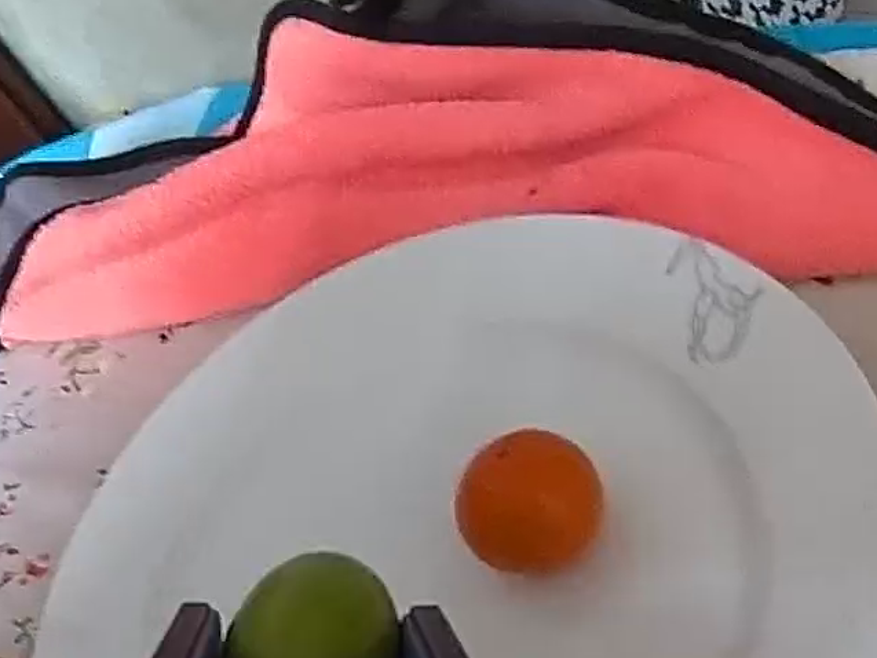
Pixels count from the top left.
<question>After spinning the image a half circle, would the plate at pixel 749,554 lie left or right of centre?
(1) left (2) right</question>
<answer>1</answer>
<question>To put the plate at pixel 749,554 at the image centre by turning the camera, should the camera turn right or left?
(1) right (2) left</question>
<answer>1</answer>
